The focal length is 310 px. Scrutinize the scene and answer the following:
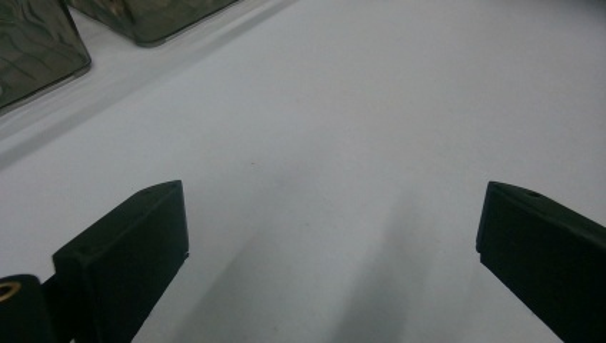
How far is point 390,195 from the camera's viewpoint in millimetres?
148

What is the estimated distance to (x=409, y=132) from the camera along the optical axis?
17.5 centimetres

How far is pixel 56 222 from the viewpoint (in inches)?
4.77

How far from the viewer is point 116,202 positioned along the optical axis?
5.07 inches

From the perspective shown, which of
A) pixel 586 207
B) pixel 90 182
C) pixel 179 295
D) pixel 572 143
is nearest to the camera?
pixel 179 295

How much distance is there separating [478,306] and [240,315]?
0.09 m

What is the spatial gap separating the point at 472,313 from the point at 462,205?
51 millimetres

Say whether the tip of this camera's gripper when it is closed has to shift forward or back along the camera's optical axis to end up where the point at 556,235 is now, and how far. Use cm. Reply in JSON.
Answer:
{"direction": "back", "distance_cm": 4.9}

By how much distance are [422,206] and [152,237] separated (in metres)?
0.12

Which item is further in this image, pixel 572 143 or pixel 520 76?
pixel 520 76

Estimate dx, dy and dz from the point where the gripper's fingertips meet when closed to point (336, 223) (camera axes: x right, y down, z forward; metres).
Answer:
(0.005, 0.015, 0.022)

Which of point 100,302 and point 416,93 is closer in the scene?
point 100,302

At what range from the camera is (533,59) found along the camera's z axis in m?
0.24

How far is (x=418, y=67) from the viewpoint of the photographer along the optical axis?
0.700 feet

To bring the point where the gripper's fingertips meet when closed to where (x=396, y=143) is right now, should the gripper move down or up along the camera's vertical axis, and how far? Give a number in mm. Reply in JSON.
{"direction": "up", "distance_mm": 23}

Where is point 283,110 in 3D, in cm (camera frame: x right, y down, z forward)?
(-1.1, -3.4, 17.3)

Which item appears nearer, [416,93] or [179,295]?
[179,295]

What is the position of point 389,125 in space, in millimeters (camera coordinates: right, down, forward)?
(49, -27, 176)

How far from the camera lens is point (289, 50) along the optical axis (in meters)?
0.21

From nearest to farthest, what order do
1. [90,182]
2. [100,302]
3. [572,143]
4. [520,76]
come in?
[100,302] < [90,182] < [572,143] < [520,76]

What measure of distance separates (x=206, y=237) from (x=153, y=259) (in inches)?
2.21

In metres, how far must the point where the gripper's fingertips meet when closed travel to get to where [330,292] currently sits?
0.04

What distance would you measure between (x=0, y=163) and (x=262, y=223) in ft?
0.38

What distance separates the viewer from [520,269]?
72mm

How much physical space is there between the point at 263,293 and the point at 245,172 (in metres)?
0.06

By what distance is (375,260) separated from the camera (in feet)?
0.42

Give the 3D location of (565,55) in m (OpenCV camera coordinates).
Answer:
(0.212, -0.095, 0.250)
